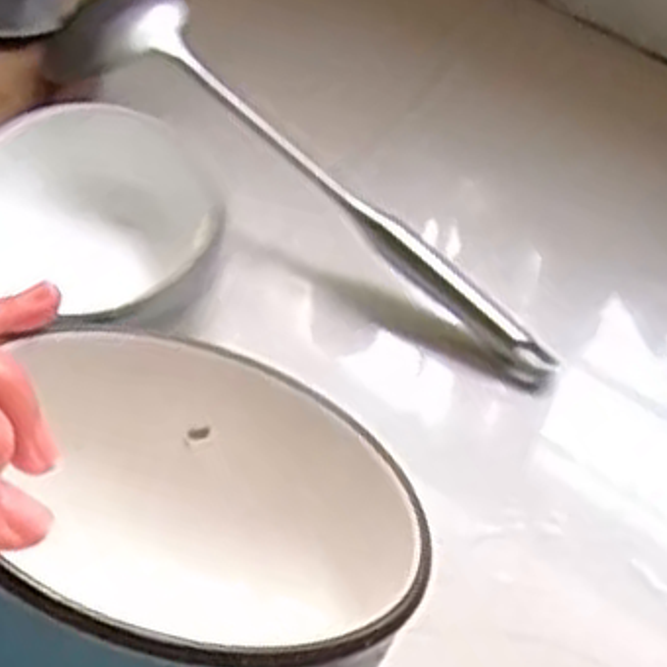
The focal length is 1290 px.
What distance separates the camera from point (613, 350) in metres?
1.591

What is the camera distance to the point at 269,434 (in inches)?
14.17

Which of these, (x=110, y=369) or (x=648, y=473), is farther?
(x=648, y=473)

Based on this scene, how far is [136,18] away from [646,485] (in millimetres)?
1195

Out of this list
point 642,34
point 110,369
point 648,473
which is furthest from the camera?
point 648,473

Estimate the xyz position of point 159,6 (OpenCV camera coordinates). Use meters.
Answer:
(-0.102, -0.192, 0.752)

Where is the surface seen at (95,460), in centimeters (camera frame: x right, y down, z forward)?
(-6.3, 3.3, 34.0)

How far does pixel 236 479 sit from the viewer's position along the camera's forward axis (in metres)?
0.359

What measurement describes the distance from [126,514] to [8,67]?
503mm

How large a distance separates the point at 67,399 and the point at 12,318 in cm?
2.7

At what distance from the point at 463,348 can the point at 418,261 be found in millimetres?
55

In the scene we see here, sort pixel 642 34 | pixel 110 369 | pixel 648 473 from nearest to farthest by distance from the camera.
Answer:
pixel 110 369 < pixel 642 34 < pixel 648 473

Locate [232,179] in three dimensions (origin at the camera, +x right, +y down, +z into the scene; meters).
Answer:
(-0.059, -0.090, 0.750)

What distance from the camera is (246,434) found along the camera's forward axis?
35.9cm

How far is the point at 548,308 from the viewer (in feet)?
5.215

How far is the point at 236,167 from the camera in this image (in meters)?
0.747

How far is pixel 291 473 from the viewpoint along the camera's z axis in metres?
0.364

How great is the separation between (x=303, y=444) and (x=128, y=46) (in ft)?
1.445

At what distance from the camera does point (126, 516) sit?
34.7cm

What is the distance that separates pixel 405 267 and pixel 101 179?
0.590ft

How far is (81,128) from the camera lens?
711 mm
